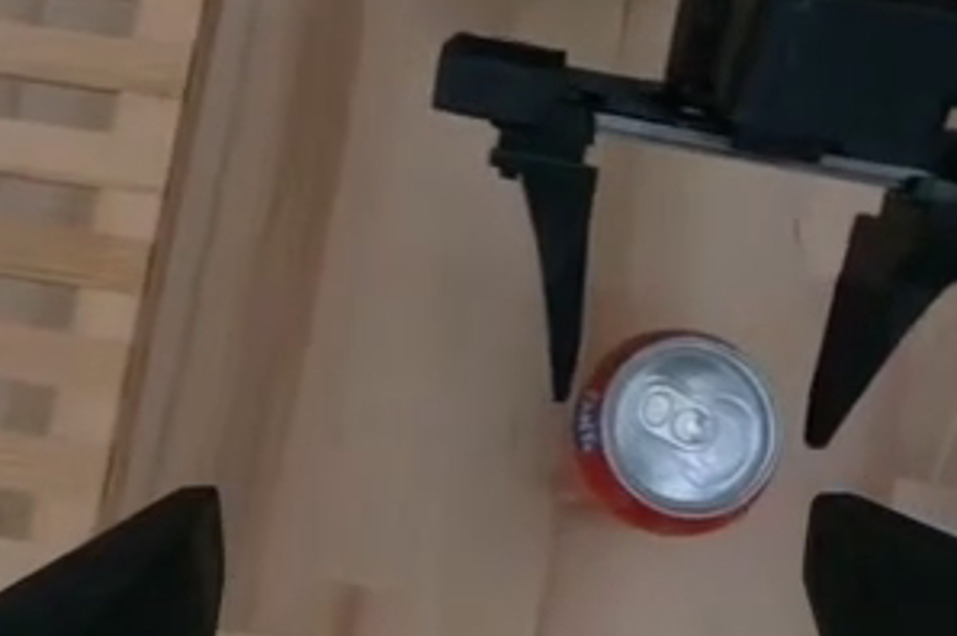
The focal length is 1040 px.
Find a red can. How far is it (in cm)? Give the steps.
Pixel: (672, 425)
Edge pixels: (573, 433), (778, 433)
Apparent size = 778 - 573 = 205 px
Actual size ≈ 6.1 cm
Depth = focal length × actual size / apparent size = 1040 × 6.1 / 205 = 30.9 cm
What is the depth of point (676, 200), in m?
0.447
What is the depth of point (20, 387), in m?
0.288
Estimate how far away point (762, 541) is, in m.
0.427
